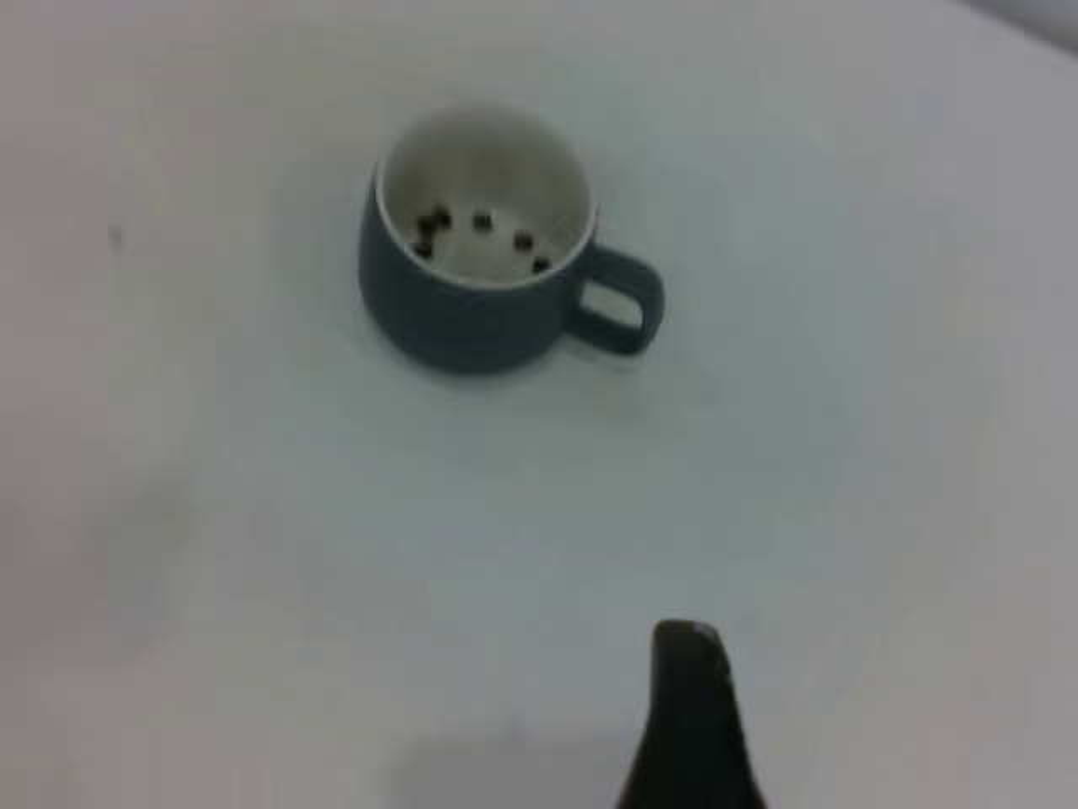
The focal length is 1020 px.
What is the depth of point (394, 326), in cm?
42.4
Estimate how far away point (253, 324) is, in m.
0.44
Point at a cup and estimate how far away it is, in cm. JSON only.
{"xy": [472, 285], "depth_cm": 37.1}
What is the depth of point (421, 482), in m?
0.43
